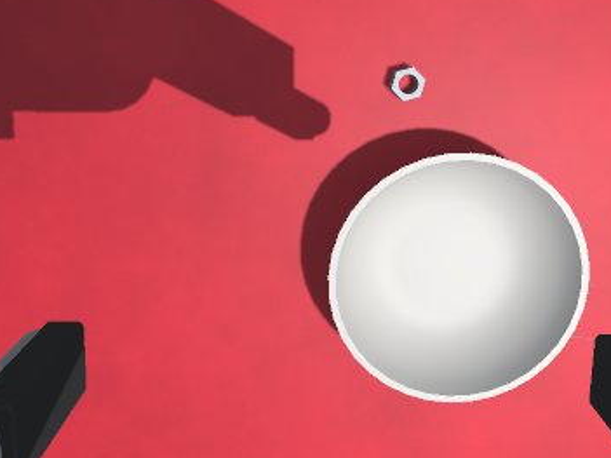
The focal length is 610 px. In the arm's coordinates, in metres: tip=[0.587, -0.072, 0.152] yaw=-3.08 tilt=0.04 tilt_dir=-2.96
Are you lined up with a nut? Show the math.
Nut: pixel (416, 86)
Going straight down, the gripper lands at: (311, 198)
Gap right in the picture: about 0.044 m
Gap up in the picture: about 0.050 m
Picture right, in the arm's axes = (cos(yaw), sin(yaw)) = (cos(-3.08), sin(-3.08)) = (-0.998, -0.062)
Picture up, in the arm's axes = (-sin(yaw), cos(yaw)) = (0.062, -0.998)
Move = gap right * picture right + gap up * picture up = 0.044 * (-0.998, -0.062) + 0.050 * (0.062, -0.998) = (-0.041, -0.053) m
New position = tip + move = (0.587, -0.072) + (-0.041, -0.053) = (0.546, -0.125) m
Length of the move = sqrt((-0.041)^2 + (-0.053)^2) = 0.067 m
Lined up (within 0.02 m)? 0.067 >= 0.02, so no
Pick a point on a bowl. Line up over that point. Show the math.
Bowl: pixel (458, 277)
Going straight down, the gripper lands at: (311, 198)
Gap right in the picture: about 0.067 m
Gap up in the picture: about -0.036 m
Picture right, in the arm's axes = (cos(yaw), sin(yaw)) = (cos(-3.08), sin(-3.08)) = (-0.998, -0.062)
Picture up, in the arm's axes = (-sin(yaw), cos(yaw)) = (0.062, -0.998)
Move = gap right * picture right + gap up * picture up = 0.067 * (-0.998, -0.062) + (-0.036) * (0.062, -0.998) = (-0.069, 0.032) m
New position = tip + move = (0.587, -0.072) + (-0.069, 0.032) = (0.518, -0.040) m
Length of the move = sqrt((-0.069)^2 + 0.032^2) = 0.076 m
Lined up before the move (within 0.02 m)? 0.076 >= 0.02, so no
